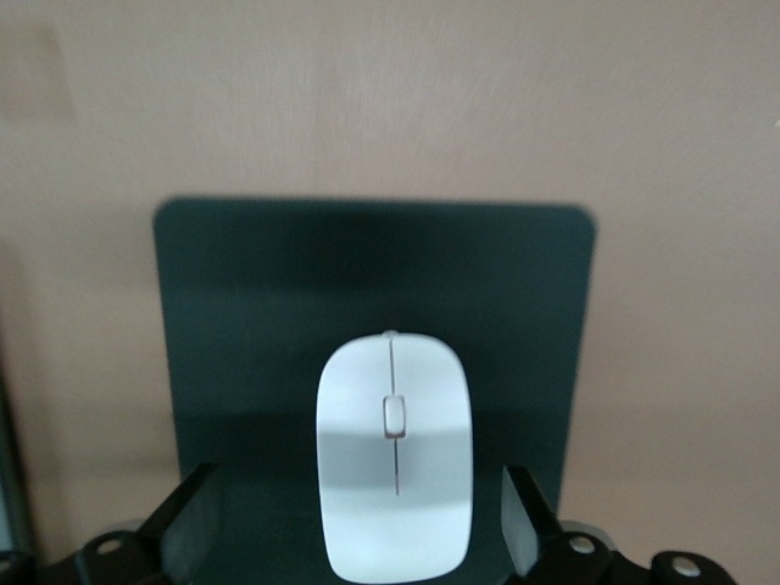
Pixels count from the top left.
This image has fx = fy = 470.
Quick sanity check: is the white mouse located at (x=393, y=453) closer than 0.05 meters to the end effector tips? Yes
